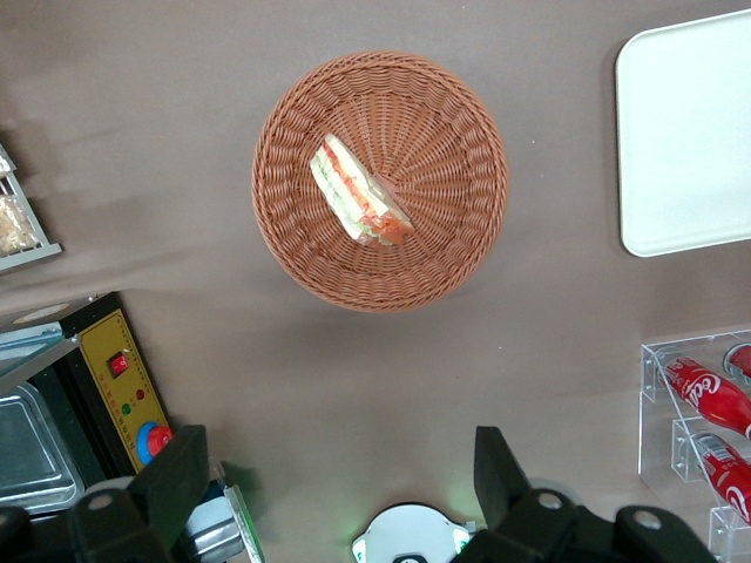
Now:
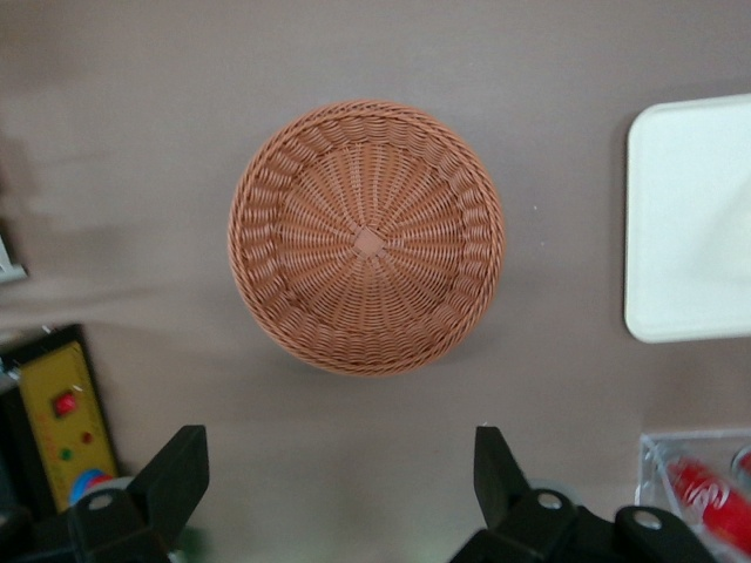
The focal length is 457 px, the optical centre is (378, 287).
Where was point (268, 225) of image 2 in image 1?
[286, 181]
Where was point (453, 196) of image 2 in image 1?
[456, 137]
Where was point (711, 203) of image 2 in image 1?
[696, 122]
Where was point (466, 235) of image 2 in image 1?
[471, 173]
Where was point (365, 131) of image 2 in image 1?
[369, 83]
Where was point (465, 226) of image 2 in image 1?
[469, 165]
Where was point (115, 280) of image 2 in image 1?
[146, 248]
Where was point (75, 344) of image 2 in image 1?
[118, 311]
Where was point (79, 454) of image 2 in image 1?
[136, 408]
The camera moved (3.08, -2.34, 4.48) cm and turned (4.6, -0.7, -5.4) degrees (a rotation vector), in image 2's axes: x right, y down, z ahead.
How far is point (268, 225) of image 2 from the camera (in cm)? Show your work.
Match in image 1: (286, 181)
Lens distortion: small
With the camera's turn undone = (286, 181) rotated by (-4.6, 0.7, 5.4) degrees = (302, 211)
Parallax in x = 302 − 268 = 34 px
Pixels from centre = 302 − 378 = -76 px
Depth = (focal length × move right − pixels from centre × move ahead) ÷ parallax = (457 × 3.08 − (-76) × 4.48) ÷ 34 = (1407.56 − (-340.48)) ÷ 34 = 1748.04 ÷ 34 = 51.4 cm
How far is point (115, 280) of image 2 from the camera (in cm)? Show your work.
Match in image 1: (146, 248)
Lens distortion: small
With the camera's turn undone = (146, 248) rotated by (-4.6, 0.7, 5.4) degrees = (157, 264)
Parallax in x = 157 − 115 = 42 px
Pixels from centre = 157 − 378 = -221 px
Depth = (focal length × move right − pixels from centre × move ahead) ÷ parallax = (457 × 3.08 − (-221) × 4.48) ÷ 42 = (1407.56 − (-990.08)) ÷ 42 = 2397.64 ÷ 42 = 57.1 cm
